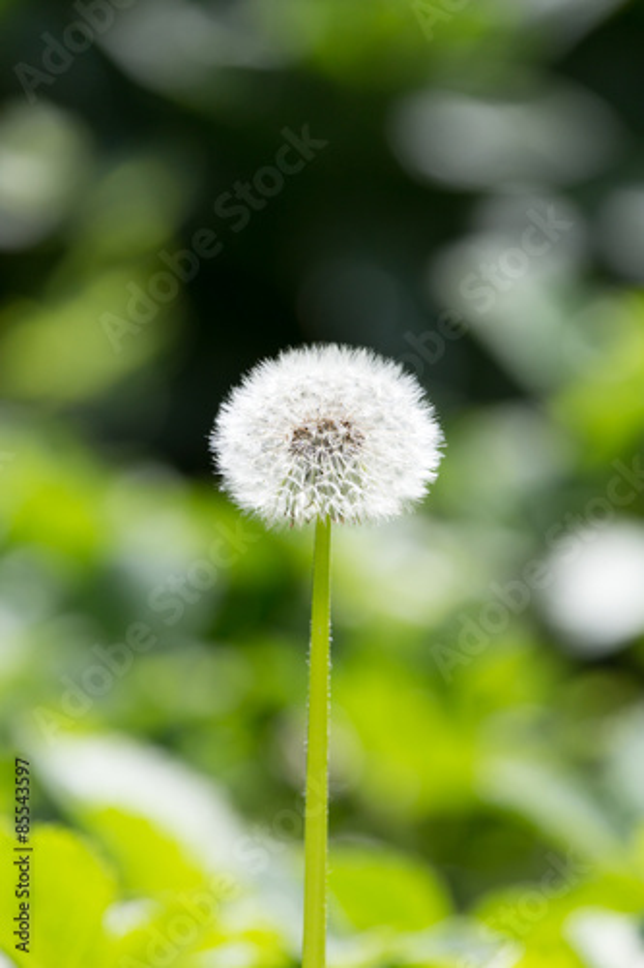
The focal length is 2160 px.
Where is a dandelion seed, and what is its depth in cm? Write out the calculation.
Location: (327, 438)
Opposite edges: (211, 442), (441, 436)
Apparent size = √((441 − 211)² + (442 − 436)²) = 230 px
Actual size ≈ 4.5 cm
Depth = focal length × actual size ÷ apparent size = 2160 × 4.5 ÷ 230 = 42.3 cm
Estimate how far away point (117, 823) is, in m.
0.554
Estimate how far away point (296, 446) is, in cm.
41.7
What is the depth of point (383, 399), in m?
0.429
